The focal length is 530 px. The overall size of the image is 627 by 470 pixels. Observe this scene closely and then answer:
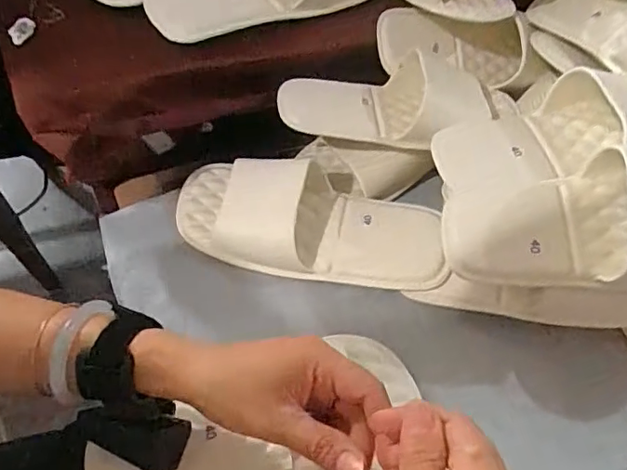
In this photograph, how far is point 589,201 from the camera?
1.293 ft

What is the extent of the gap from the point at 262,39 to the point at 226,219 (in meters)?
0.170

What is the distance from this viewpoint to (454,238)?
1.288 ft

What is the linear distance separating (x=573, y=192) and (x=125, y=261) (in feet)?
1.238

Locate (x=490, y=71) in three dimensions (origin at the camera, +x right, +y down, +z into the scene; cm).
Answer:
(18.5, -17.1, 55.0)

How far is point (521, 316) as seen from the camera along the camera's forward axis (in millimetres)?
425

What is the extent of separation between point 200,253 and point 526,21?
380mm

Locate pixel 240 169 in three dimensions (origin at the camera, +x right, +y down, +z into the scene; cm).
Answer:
(-6.8, -6.1, 49.4)

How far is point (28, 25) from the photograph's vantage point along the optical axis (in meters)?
0.469

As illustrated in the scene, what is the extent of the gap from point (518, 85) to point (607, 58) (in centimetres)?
8.0

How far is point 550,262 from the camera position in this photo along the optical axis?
38.3 cm

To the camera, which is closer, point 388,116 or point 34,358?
point 34,358

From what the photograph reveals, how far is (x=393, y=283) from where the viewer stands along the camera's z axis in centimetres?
45.1

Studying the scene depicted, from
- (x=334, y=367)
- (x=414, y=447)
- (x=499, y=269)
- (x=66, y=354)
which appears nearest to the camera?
(x=414, y=447)

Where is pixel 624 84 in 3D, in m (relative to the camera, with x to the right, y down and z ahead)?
(0.260, -0.126, 0.440)

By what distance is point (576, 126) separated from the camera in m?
0.454

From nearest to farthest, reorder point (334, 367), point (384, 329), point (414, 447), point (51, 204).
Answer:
point (414, 447), point (334, 367), point (384, 329), point (51, 204)

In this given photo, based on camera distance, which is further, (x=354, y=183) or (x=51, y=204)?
(x=51, y=204)

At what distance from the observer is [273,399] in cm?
28.1

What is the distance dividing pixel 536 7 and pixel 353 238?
0.996ft

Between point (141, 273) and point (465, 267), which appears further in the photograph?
point (141, 273)

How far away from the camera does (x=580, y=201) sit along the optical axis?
39.5cm

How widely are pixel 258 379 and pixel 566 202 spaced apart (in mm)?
267
